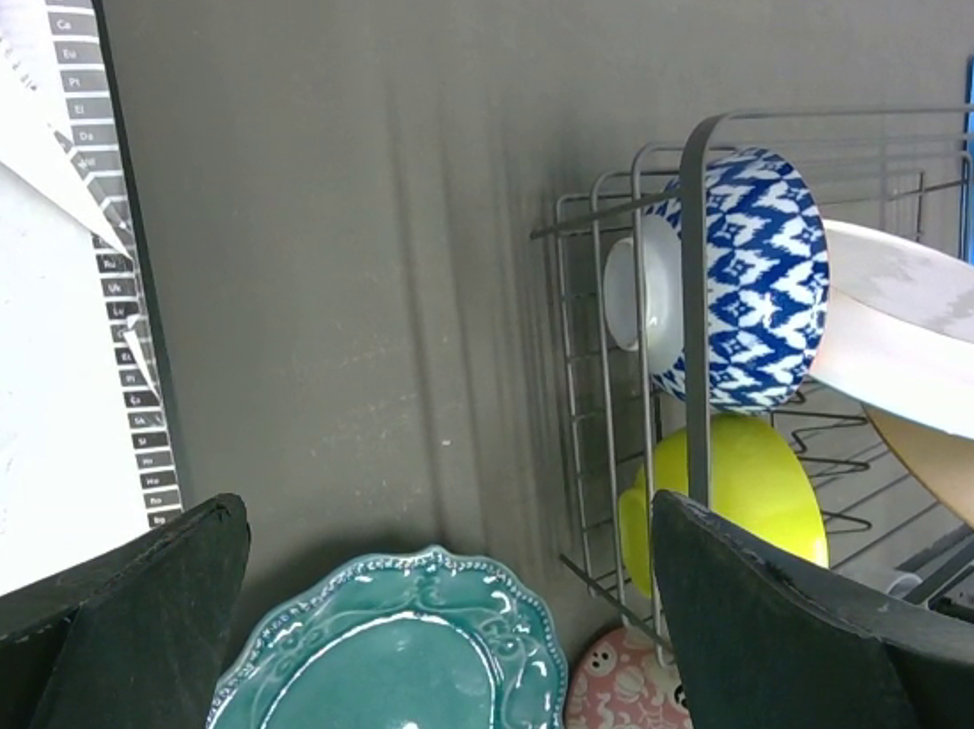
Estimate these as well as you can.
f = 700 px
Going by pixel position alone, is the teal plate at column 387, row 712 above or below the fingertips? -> below
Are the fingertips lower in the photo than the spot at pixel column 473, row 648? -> no
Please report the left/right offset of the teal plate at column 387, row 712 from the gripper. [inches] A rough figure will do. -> 1 inch to the left
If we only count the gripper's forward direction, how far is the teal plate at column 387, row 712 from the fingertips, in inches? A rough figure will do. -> 1 inch
